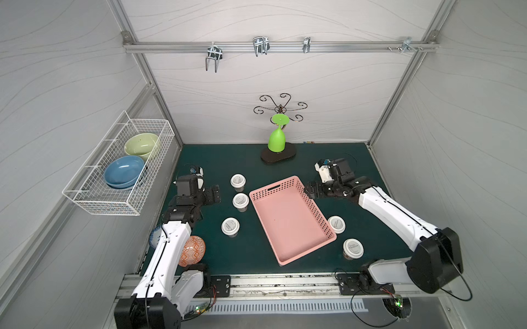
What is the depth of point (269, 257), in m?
0.82
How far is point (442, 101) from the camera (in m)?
0.78
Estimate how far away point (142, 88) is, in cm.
90.8
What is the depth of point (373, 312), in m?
0.71
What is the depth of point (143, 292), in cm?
39.7
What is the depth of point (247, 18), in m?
0.78
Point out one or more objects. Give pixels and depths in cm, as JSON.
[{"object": "single metal hook", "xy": [306, 45], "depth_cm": 79.9}, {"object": "blue bowl", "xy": [123, 172], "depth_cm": 66.4}, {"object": "aluminium top rail", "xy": [128, 46], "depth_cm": 78.6}, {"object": "aluminium base rail", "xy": [241, 285], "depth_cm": 76.4}, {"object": "green upside-down wine glass", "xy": [276, 139], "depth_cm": 92.4}, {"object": "dark oval stand base", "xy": [267, 156], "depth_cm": 117.0}]
